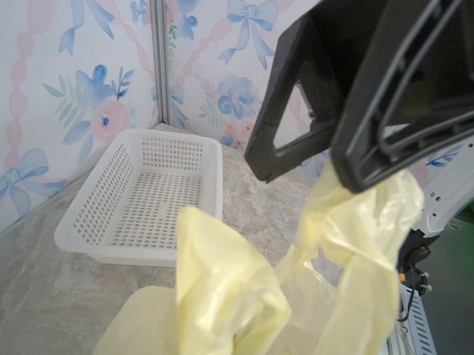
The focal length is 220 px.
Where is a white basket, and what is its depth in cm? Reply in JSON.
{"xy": [157, 171], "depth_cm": 62.0}
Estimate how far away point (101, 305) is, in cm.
38.0
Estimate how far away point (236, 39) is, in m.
0.64
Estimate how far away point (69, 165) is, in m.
0.56
